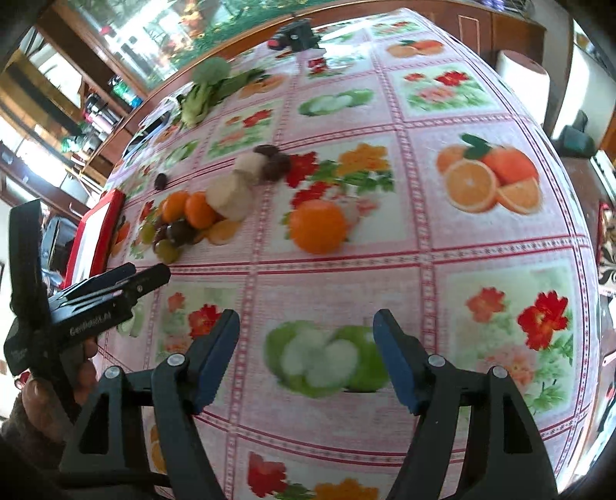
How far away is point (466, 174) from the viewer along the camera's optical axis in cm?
13.5

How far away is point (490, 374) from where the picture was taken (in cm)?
5.8

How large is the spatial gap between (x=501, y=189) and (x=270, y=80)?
35.2 centimetres

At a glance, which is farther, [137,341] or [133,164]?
[133,164]

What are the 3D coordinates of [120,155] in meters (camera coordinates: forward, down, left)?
(1.230, -0.723, 1.357)

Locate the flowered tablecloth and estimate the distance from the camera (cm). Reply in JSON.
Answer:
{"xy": [423, 269], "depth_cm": 12.9}

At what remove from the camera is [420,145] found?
0.521 feet

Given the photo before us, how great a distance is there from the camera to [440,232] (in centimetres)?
13.2

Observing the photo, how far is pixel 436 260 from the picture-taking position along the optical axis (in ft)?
0.417

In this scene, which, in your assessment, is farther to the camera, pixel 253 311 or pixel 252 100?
pixel 252 100

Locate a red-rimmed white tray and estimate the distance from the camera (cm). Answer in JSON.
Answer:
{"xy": [111, 215], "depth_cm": 30.5}

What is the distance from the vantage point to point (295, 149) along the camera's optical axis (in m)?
0.209

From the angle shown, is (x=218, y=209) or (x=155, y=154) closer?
(x=218, y=209)

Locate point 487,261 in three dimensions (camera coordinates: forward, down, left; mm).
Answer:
(112, 5, -109)

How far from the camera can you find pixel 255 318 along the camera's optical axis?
0.160 metres

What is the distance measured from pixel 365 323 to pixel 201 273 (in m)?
0.144

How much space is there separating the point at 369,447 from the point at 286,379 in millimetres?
68

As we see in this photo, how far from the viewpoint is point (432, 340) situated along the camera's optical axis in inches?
4.41

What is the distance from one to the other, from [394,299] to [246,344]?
104 mm
